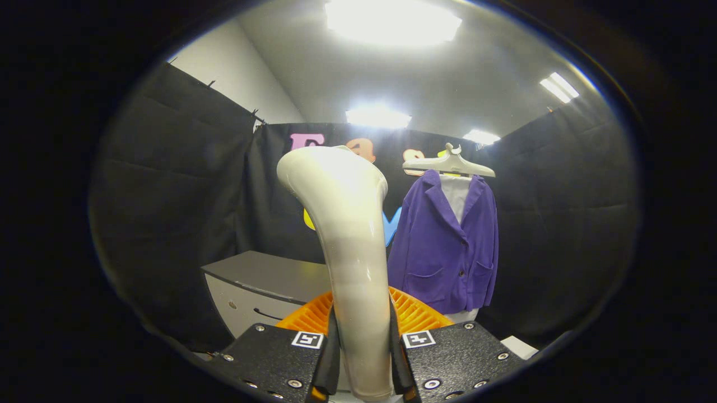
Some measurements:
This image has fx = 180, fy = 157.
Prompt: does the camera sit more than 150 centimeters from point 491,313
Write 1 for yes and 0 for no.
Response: 0

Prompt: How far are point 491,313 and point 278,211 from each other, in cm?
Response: roughly 150.3 centimeters

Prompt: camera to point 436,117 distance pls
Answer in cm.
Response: roughly 251.0 centimeters

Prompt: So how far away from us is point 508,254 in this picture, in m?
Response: roughly 0.775 meters

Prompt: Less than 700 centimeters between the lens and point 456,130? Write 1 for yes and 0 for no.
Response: 1

